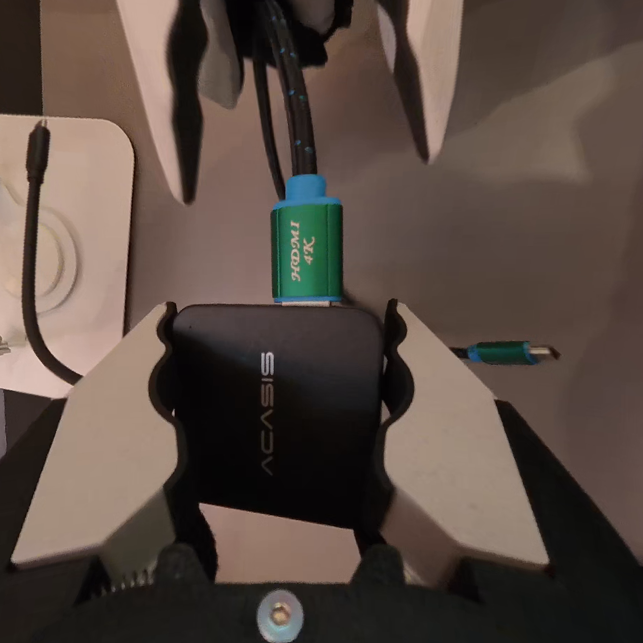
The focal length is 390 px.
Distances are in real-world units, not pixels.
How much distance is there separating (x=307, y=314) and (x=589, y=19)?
302mm

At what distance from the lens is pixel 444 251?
0.943 feet

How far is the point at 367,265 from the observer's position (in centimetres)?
29.2

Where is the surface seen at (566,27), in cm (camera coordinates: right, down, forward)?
(15.1, -18.4, 27.6)

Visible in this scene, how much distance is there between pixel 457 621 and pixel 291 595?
0.068ft

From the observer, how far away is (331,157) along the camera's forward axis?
289 millimetres

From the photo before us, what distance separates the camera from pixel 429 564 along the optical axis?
65 millimetres

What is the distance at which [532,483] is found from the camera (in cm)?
7.3

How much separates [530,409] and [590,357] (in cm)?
5.1

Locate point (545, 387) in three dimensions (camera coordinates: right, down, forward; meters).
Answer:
(0.153, 0.047, 0.287)

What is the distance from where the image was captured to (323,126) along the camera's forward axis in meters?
0.289

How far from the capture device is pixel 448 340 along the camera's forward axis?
291 mm

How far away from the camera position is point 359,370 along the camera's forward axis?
4.01 inches

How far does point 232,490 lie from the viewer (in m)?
0.108

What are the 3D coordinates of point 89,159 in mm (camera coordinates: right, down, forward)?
(-184, -127, 296)
